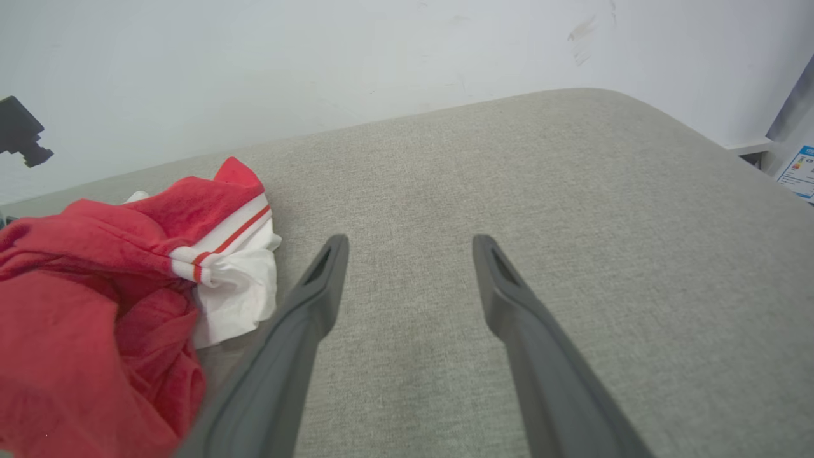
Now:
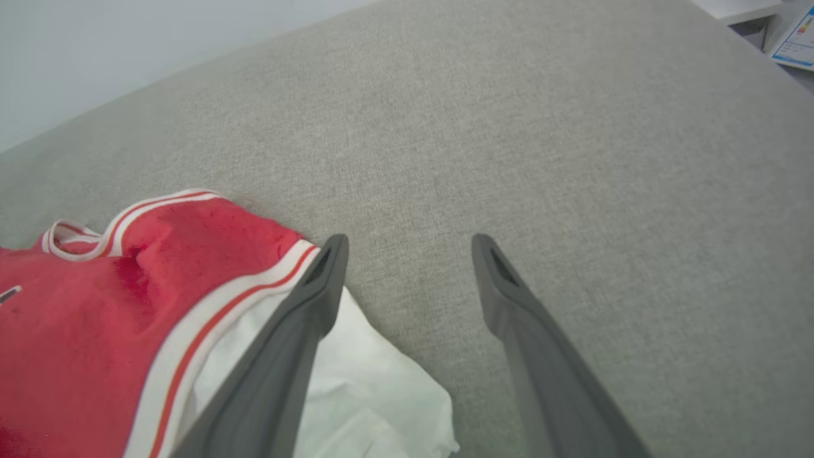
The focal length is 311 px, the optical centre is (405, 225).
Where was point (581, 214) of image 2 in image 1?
[645, 339]
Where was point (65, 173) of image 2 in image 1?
hidden
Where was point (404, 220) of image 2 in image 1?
[451, 327]
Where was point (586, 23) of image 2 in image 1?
[616, 149]
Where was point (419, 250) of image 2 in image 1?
[469, 365]
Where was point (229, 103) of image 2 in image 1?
[272, 185]
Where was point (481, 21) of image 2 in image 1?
[517, 140]
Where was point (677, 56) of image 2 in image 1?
[709, 186]
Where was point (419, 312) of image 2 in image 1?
[470, 444]
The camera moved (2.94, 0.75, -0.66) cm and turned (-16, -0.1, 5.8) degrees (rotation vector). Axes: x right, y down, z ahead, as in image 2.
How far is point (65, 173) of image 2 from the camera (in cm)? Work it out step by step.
Same point in image 1: hidden, so can't triangulate
Depth ≈ 29.8 cm
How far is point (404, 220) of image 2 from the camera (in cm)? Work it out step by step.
Same point in image 1: (451, 327)
Lens distortion: small
With the camera's turn undone = (451, 327) rotated by (16, 0.1, -5.8) degrees = (455, 232)
Shift in x = 455 − 404 = 51 px
Pixels from centre = 455 − 405 = 50 px
Depth = (focal length × move right − pixels from centre × move ahead) / shift = (311 × 2.94 − 50 × (-0.66)) / 51 = (914.34 − (-33)) / 51 = 947.34 / 51 = 18.6 cm
